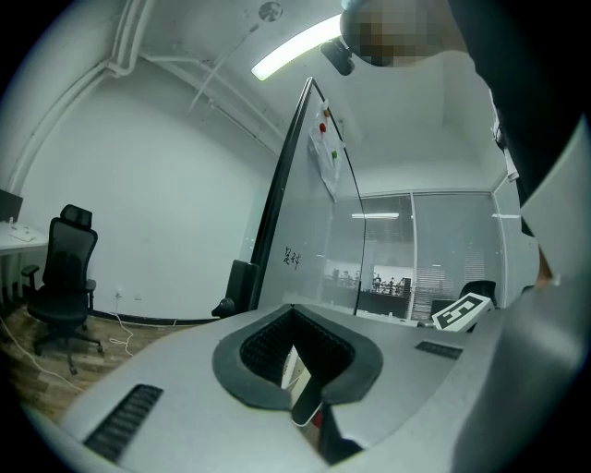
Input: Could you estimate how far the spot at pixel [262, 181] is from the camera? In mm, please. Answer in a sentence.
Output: Measured from the camera, the spot at pixel [262, 181] is 2530 millimeters away.
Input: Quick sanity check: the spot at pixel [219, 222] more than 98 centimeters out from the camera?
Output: yes
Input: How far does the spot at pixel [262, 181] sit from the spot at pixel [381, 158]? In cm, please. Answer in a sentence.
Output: distance from the spot at pixel [381, 158] to the spot at pixel [262, 181] is roughly 216.8 centimeters
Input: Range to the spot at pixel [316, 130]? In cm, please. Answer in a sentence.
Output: The z-distance from the camera to the spot at pixel [316, 130] is 30.1 centimeters.
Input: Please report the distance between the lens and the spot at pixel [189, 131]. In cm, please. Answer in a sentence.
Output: Seen from the camera, the spot at pixel [189, 131] lies at a depth of 142.9 centimeters.
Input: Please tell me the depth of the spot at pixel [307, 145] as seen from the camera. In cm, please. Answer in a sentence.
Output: The z-distance from the camera to the spot at pixel [307, 145] is 26.3 centimeters.
